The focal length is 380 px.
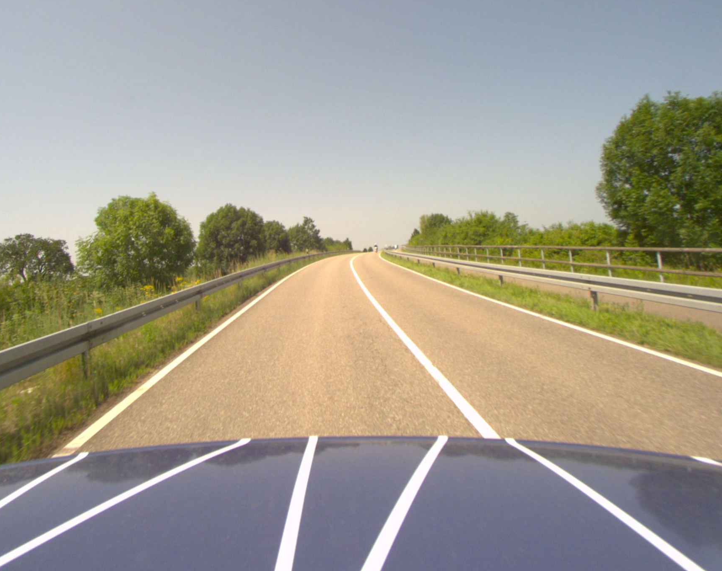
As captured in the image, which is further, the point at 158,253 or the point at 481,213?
the point at 481,213

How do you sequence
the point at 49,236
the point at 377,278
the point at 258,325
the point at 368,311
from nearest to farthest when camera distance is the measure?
1. the point at 258,325
2. the point at 368,311
3. the point at 377,278
4. the point at 49,236

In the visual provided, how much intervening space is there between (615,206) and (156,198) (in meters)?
17.7

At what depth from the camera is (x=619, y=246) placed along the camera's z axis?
15.6 m

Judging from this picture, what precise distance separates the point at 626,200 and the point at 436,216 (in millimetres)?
44551

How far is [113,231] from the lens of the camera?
43.9ft

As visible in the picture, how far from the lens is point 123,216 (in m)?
13.6

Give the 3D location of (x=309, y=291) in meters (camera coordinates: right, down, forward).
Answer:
(-1.88, 0.20, 13.40)

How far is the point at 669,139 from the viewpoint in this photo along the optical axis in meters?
13.5

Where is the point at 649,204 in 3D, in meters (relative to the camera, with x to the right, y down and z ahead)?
(9.40, -2.75, 13.80)

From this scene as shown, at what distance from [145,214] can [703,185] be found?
1900 centimetres

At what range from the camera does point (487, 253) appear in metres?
25.8

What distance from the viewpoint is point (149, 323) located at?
569 centimetres

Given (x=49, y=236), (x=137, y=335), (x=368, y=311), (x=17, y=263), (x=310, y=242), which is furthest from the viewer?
(x=49, y=236)

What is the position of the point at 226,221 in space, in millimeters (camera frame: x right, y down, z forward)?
(-10805, -5038, 29027)

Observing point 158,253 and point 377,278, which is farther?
point 377,278

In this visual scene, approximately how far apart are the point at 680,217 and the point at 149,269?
21.0 m

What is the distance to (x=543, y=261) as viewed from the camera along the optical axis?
17194 mm

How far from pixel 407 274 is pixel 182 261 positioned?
12.2m

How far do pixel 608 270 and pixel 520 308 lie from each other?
6899 millimetres

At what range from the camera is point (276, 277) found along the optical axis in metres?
16.8

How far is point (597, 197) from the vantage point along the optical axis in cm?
1612

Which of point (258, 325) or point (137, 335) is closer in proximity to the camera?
point (137, 335)
